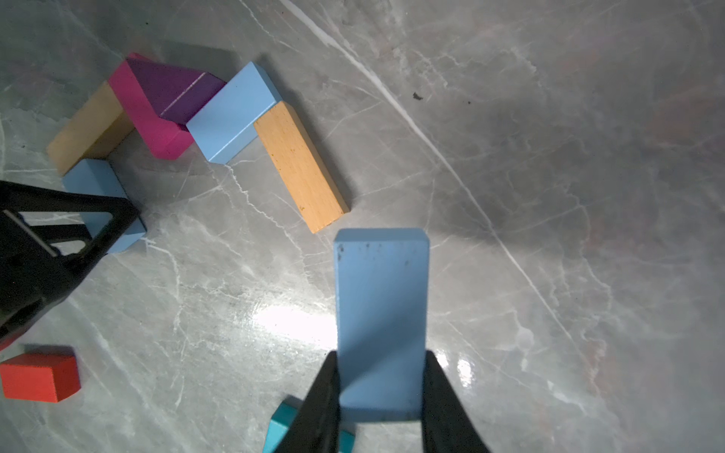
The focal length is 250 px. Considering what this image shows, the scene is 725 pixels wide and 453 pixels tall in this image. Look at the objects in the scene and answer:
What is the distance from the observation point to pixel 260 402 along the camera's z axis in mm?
194

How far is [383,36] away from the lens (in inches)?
6.13

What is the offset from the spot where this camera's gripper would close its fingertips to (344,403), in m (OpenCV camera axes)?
(-0.008, 0.005, -0.011)

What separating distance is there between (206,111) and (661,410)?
12.70 inches

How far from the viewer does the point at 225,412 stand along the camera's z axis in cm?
20.1

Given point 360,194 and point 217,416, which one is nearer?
point 360,194

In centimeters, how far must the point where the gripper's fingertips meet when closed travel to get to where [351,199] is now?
9.8

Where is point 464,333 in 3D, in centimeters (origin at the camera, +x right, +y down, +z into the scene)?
(6.2, 6.6, 16.3)

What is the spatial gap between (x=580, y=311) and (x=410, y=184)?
12.2cm

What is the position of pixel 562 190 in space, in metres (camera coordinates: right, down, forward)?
(0.112, -0.018, 0.146)

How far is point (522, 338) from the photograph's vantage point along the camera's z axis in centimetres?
15.7

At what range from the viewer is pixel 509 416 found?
0.162 meters

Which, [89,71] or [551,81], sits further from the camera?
[89,71]

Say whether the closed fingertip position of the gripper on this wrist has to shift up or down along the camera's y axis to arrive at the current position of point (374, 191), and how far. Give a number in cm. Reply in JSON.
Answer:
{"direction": "up", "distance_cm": 7.0}

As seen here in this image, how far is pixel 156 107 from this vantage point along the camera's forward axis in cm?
15.3

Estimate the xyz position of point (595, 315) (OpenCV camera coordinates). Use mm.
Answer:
(134, 50, 149)

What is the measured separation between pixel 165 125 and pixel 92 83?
0.300ft

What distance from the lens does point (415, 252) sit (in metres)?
0.075

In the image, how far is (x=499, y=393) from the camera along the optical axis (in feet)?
0.533

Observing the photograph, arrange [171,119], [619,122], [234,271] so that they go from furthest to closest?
1. [234,271]
2. [171,119]
3. [619,122]

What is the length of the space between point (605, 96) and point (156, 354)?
0.353 metres

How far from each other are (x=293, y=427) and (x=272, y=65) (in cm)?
18.6

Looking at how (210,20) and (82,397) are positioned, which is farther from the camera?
(82,397)

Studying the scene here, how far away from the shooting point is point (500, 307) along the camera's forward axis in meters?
0.158

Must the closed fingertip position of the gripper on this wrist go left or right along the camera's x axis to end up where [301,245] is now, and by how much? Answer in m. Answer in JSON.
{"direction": "left", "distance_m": 0.046}

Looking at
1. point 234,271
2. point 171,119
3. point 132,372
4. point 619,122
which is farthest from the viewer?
point 132,372

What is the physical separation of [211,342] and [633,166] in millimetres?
297
